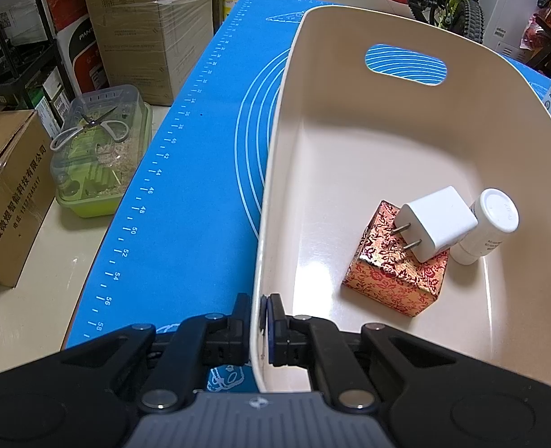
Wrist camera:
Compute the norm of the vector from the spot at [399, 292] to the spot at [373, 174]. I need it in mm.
Looks like 123 millimetres.
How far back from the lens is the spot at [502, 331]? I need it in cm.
20.9 centimetres from the camera.
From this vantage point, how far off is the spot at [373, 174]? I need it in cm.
That's 29.0 centimetres.
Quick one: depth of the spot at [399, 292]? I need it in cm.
It's roughly 20.6 centimetres from the lens.
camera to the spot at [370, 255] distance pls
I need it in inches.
Maybe 8.0 inches.
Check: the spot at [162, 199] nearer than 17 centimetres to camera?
no
